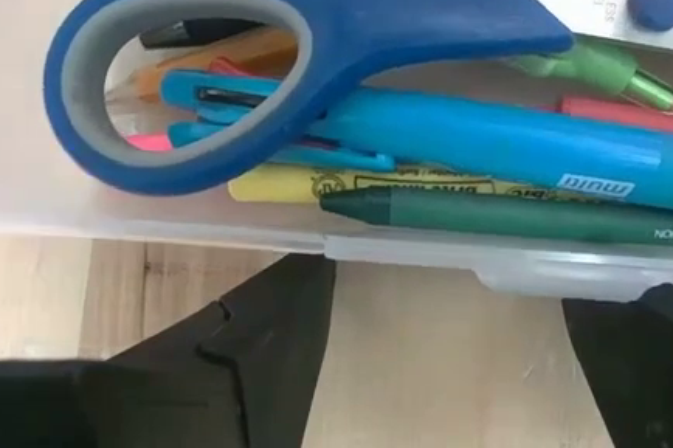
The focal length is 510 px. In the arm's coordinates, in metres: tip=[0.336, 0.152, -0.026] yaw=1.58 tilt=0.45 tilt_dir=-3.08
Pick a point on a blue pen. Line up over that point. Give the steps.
Blue pen: at (552, 169)
Spot straight below the gripper: (447, 259)
Error right in the image: about 0.014 m
Error up in the image: about 0.016 m
Image right, in the arm's axes = (cos(yaw), sin(yaw)) = (cos(1.58), sin(1.58)) = (-0.009, 1.000)
Image up, in the arm's axes = (-sin(yaw), cos(yaw)) = (-1.000, -0.009)
Move = error right * image right + error up * image up = 0.014 * (-0.009, 1.000) + 0.016 * (-1.000, -0.009) = (-0.016, 0.014) m
Goal = tip + move = (0.336, 0.152) + (-0.016, 0.014) = (0.320, 0.166) m
Length of the move = sqrt((-0.016)^2 + 0.014^2) = 0.021 m
Lined up to begin with (within 0.02 m)? 0.021 >= 0.02, so no
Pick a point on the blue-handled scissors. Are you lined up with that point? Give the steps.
Blue-handled scissors: at (320, 22)
Spot straight below the gripper: (447, 259)
Error right in the image: about -0.020 m
Error up in the image: about 0.035 m
Image right, in the arm's axes = (cos(yaw), sin(yaw)) = (cos(1.58), sin(1.58)) = (-0.009, 1.000)
Image up, in the arm's axes = (-sin(yaw), cos(yaw)) = (-1.000, -0.009)
Move = error right * image right + error up * image up = -0.020 * (-0.009, 1.000) + 0.035 * (-1.000, -0.009) = (-0.035, -0.020) m
Goal = tip + move = (0.336, 0.152) + (-0.035, -0.020) = (0.301, 0.132) m
Length of the move = sqrt((-0.035)^2 + (-0.020)^2) = 0.040 m
Lined up (within 0.02 m)? 0.040 >= 0.02, so no
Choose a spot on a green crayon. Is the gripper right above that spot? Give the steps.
Green crayon: at (552, 219)
Spot straight below the gripper: (447, 259)
Error right in the image: about 0.016 m
Error up in the image: about 0.008 m
Image right, in the arm's axes = (cos(yaw), sin(yaw)) = (cos(1.58), sin(1.58)) = (-0.009, 1.000)
Image up, in the arm's axes = (-sin(yaw), cos(yaw)) = (-1.000, -0.009)
Move = error right * image right + error up * image up = 0.016 * (-0.009, 1.000) + 0.008 * (-1.000, -0.009) = (-0.008, 0.016) m
Goal = tip + move = (0.336, 0.152) + (-0.008, 0.016) = (0.328, 0.168) m
Length of the move = sqrt((-0.008)^2 + 0.016^2) = 0.018 m
Lined up (within 0.02 m)? 0.018 < 0.02, so yes
